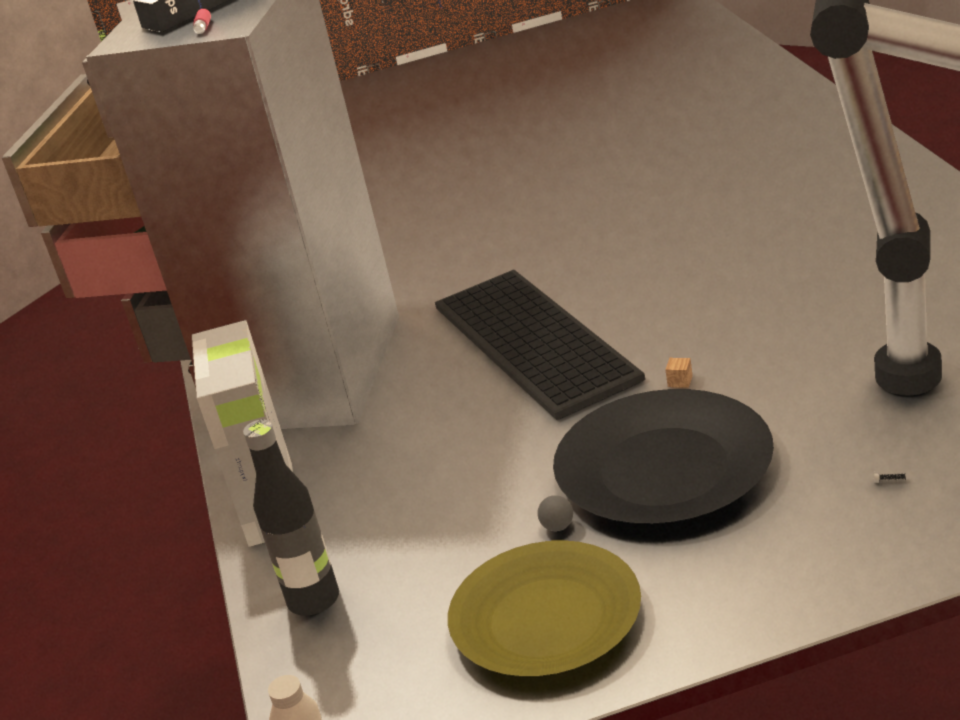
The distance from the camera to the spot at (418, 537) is 1.69 meters.
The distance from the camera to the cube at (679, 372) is 1.83 meters.
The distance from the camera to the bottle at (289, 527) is 1.55 meters.
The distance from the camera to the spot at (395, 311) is 2.10 meters.
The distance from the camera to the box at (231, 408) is 1.63 meters.
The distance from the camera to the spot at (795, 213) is 2.15 meters.
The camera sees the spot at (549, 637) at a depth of 1.51 meters.
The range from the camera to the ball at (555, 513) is 1.63 meters.
